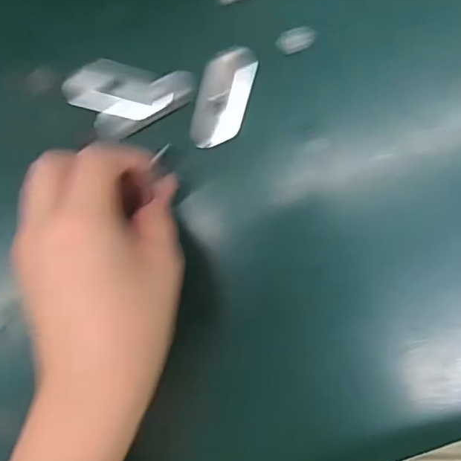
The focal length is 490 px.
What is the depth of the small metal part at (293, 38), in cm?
26.5
